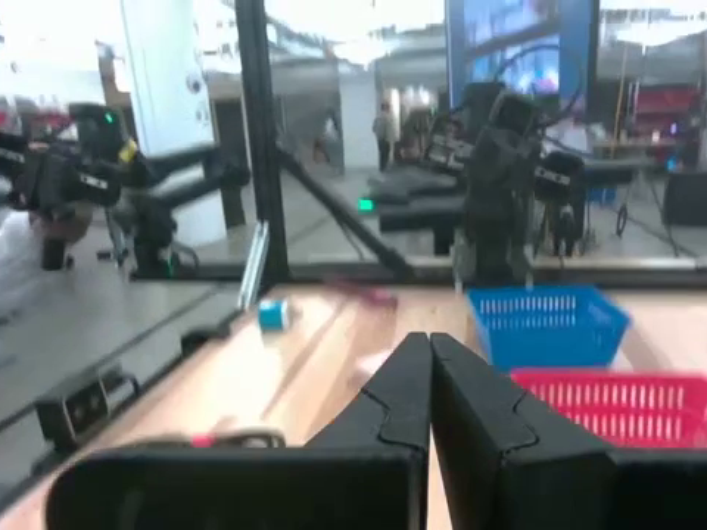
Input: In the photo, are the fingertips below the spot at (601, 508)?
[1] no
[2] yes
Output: [1] no
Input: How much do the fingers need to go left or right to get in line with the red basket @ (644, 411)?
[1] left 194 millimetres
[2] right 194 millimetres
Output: [2] right 194 millimetres
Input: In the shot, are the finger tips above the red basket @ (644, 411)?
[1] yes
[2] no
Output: [1] yes
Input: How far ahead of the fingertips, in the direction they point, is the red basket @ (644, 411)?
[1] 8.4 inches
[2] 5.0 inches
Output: [1] 8.4 inches
